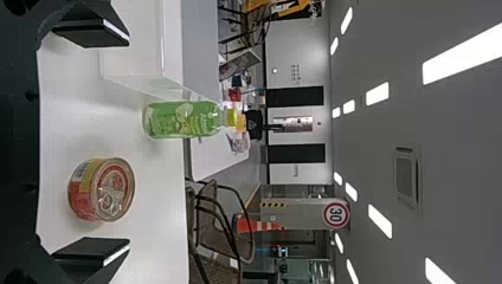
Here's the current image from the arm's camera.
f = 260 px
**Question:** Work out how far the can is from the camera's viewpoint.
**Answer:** 29.0 centimeters

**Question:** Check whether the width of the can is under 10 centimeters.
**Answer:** yes

